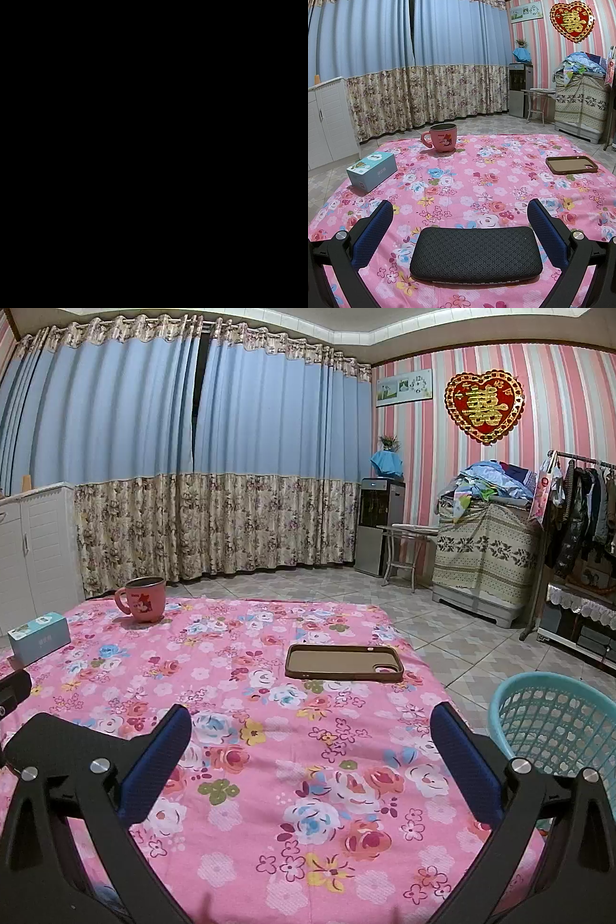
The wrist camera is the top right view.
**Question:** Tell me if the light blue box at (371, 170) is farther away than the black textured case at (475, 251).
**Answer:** yes

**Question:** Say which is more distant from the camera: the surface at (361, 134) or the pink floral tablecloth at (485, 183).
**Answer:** the surface at (361, 134)

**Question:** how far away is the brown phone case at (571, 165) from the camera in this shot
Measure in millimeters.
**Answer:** approximately 355 millimeters

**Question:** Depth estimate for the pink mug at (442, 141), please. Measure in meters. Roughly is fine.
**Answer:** approximately 0.45 meters

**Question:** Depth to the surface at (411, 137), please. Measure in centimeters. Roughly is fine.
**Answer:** approximately 209 centimeters

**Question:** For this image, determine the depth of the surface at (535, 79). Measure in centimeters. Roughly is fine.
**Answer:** approximately 259 centimeters

